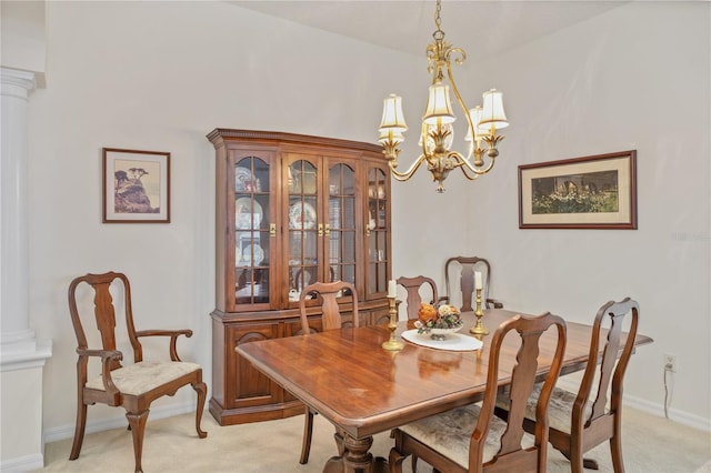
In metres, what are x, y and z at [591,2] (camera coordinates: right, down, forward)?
(1.86, -1.84, 3.60)

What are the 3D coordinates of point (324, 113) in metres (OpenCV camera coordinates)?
(-0.27, -1.10, 4.11)

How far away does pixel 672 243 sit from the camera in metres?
3.36

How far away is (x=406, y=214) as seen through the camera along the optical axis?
15.1ft

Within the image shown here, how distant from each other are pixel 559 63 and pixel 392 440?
11.4 feet

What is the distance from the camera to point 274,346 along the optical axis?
2361 millimetres

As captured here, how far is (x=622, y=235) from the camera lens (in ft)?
12.0

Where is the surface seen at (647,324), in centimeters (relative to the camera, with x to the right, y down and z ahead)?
(223, 68, 349)

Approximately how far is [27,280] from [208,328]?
1.23 meters

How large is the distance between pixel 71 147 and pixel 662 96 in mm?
4213

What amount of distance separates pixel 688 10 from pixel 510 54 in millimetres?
1540

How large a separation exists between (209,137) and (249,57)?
2.67 feet

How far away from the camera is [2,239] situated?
2611 mm

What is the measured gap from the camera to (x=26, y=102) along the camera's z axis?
107 inches

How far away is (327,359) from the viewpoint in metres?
2.15

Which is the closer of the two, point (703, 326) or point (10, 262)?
point (10, 262)

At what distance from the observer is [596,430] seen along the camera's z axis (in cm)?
215

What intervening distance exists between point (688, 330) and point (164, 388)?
3.57m

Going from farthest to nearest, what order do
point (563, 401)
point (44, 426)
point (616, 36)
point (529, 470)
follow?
1. point (616, 36)
2. point (44, 426)
3. point (563, 401)
4. point (529, 470)

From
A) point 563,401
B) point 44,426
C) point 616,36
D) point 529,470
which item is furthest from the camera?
point 616,36

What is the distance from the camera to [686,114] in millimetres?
3279

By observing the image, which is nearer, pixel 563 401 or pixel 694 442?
pixel 563 401
